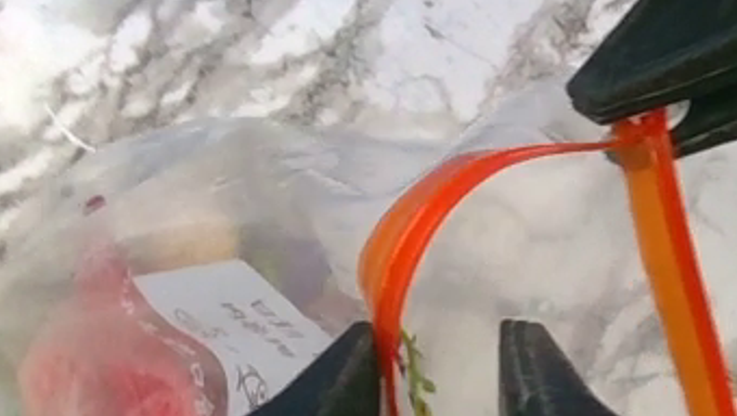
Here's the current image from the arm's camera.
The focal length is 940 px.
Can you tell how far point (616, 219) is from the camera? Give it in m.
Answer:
The camera is 0.469 meters from point (616, 219).
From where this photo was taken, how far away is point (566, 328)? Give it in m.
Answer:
Somewhere near 0.438 meters.
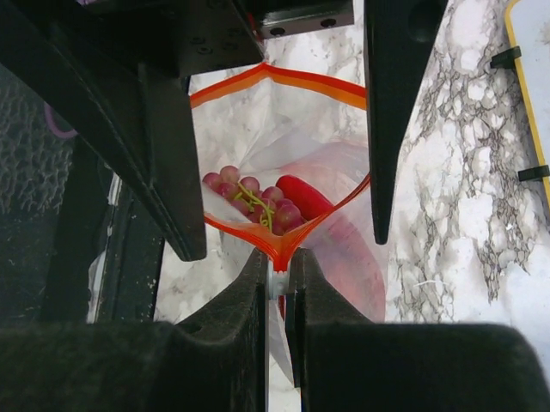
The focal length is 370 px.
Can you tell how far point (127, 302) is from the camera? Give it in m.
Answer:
The camera is 0.427 meters from point (127, 302).
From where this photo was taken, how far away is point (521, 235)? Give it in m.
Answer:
Somewhere near 0.408 meters.
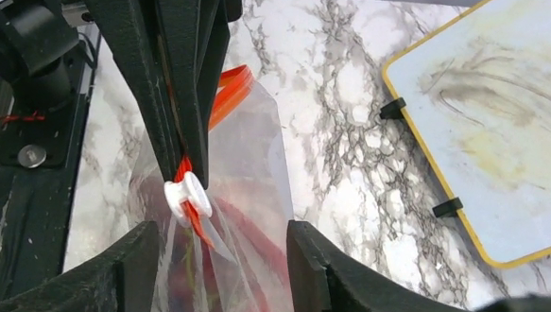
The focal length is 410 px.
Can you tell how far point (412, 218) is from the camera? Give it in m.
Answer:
The camera is 0.485 meters from point (412, 218).
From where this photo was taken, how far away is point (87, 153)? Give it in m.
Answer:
Somewhere near 0.451 meters.
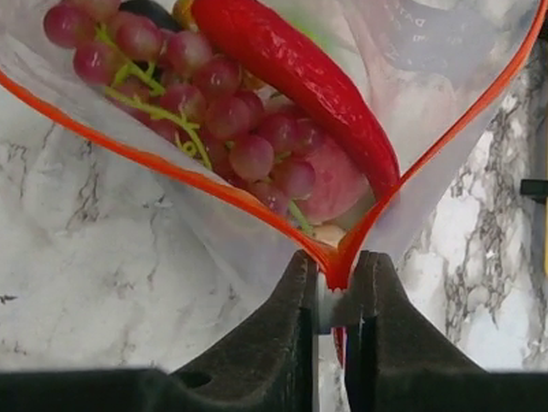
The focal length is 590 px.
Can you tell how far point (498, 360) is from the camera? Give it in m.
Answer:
The camera is 0.441 meters from point (498, 360).
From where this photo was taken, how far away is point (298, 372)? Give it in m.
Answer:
Somewhere near 0.076 meters.
